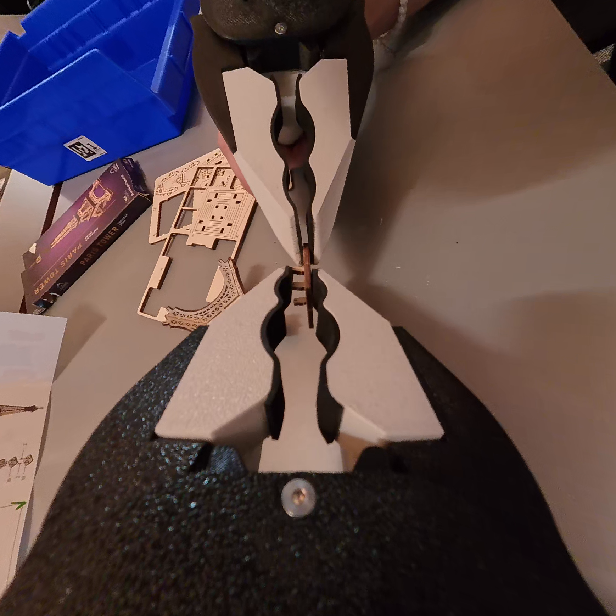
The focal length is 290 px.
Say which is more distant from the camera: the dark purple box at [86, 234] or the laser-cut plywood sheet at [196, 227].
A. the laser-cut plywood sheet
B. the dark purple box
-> B
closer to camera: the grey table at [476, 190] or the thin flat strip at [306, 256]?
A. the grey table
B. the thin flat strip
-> B
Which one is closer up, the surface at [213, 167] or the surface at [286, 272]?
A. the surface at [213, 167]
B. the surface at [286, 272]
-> B
